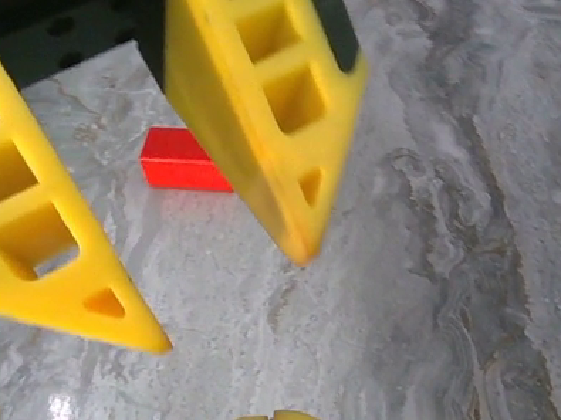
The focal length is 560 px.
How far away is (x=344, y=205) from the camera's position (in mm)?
364

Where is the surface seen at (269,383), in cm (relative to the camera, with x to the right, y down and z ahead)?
(-0.6, 9.3, 29.2)

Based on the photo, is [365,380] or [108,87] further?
[108,87]

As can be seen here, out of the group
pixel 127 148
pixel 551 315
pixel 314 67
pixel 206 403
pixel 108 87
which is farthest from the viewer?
pixel 108 87

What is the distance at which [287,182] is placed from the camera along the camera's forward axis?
0.325ft

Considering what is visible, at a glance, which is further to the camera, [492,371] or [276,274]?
[276,274]

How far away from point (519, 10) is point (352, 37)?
45.1 cm

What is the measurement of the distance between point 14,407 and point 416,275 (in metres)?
0.236

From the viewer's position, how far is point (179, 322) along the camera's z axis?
315mm

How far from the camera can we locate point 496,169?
1.239ft

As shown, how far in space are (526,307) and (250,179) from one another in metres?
0.258

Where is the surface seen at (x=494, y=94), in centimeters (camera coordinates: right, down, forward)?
(16.1, -8.7, 42.3)

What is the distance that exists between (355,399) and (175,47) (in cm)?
22.5

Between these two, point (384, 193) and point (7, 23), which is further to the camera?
point (384, 193)

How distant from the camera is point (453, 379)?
29.1 centimetres

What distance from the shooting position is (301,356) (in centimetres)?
30.0

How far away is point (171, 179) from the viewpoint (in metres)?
0.367

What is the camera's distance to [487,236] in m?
0.346

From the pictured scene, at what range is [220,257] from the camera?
341 mm

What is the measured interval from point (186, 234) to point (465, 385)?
0.185 m

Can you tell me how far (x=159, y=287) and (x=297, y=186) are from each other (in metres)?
0.247

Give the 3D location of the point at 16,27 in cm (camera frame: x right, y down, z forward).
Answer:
(-5.6, -3.9, 11.7)

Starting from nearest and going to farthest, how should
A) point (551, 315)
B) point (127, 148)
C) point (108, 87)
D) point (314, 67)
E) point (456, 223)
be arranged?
point (314, 67) < point (551, 315) < point (456, 223) < point (127, 148) < point (108, 87)
